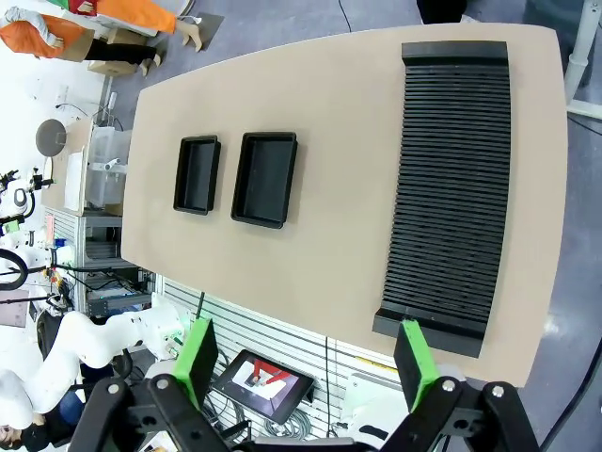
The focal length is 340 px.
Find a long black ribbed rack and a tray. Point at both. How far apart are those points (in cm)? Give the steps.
Long black ribbed rack: pixel (454, 167), depth ≈ 47.0 cm
Tray: pixel (268, 153), depth ≈ 69.7 cm
Gap across the image ≈ 31.2 cm
Depth gap = 69.7 - 47.0 = 22.7 cm
Distance = √(gap across the image² + depth gap²) = √(31.2² + 22.7²) = 38.6 cm
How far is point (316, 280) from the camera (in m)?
0.636
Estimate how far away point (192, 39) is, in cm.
223.0
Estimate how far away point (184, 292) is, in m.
1.076
